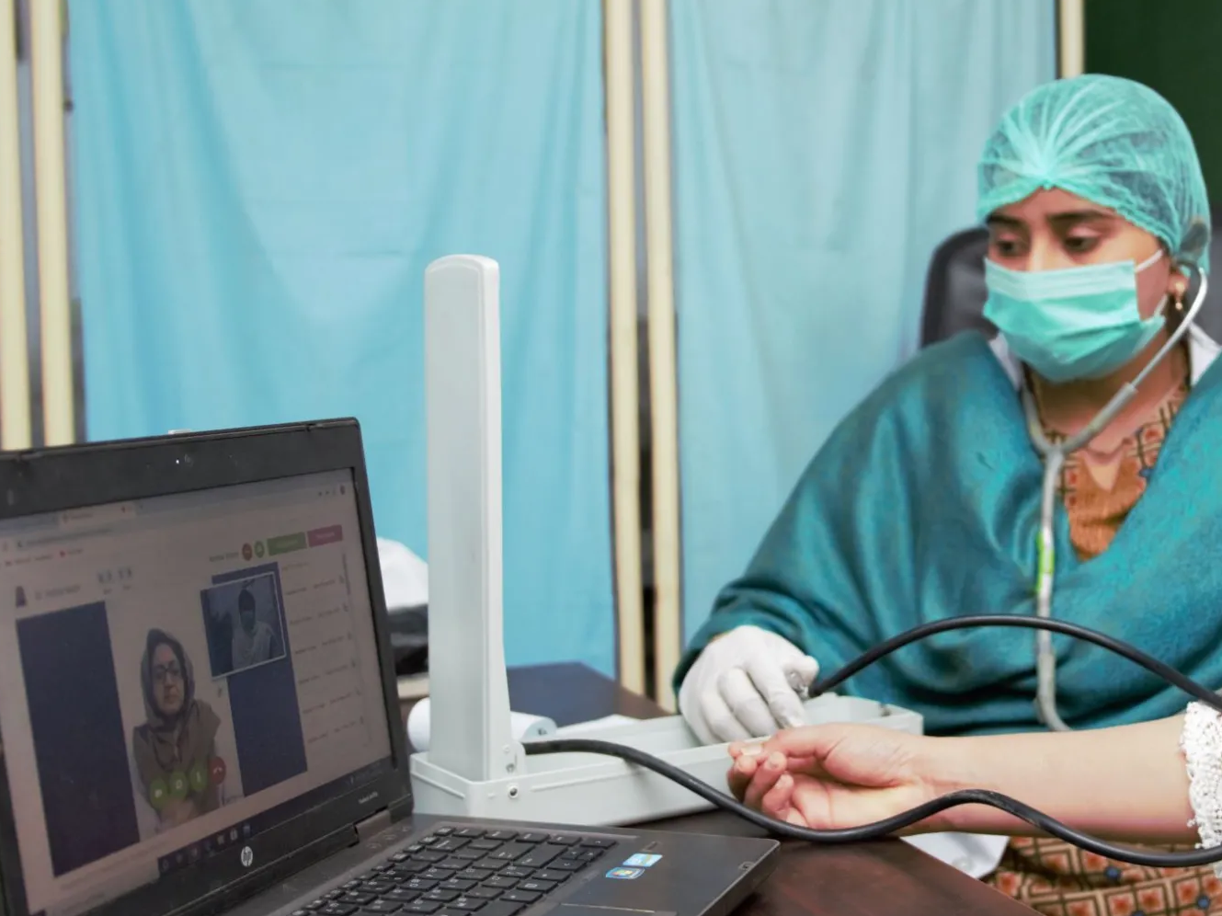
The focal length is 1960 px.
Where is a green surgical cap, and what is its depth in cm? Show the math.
Pixel: (1104, 158)
Edges: (1000, 121), (1210, 200)
Size in pixels = sqrt((1210 - 1000)**2 + (200 - 121)**2) = 224 px
True size ~ 21.1 cm
Distance = focal length * true size / size in pixels = 1960 * 21.1 / 224 = 184.6 cm
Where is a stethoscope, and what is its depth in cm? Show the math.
Pixel: (1051, 486)
Edges: (1038, 715), (1193, 269)
Size in pixels = sqrt((1193 - 1038)**2 + (715 - 269)**2) = 472 px
True size ~ 41.9 cm
Distance = focal length * true size / size in pixels = 1960 * 41.9 / 472 = 174.0 cm
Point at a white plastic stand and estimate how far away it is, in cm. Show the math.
Pixel: (479, 613)
Edges: (427, 273), (599, 826)
Size in pixels = sqrt((599 - 427)**2 + (826 - 273)**2) = 579 px
True size ~ 31.9 cm
Distance = focal length * true size / size in pixels = 1960 * 31.9 / 579 = 108.0 cm
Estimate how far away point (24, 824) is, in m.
0.795
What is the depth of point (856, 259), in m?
2.427
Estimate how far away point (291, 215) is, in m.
2.154
